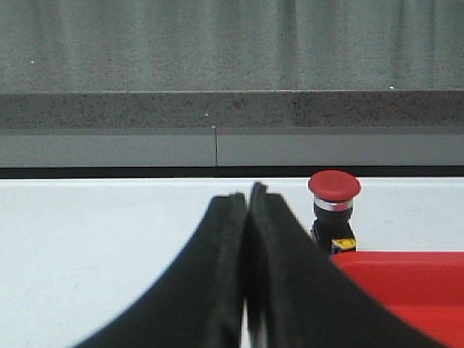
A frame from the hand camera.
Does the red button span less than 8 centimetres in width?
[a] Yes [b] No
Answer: a
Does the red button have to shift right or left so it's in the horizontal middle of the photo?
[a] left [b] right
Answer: a
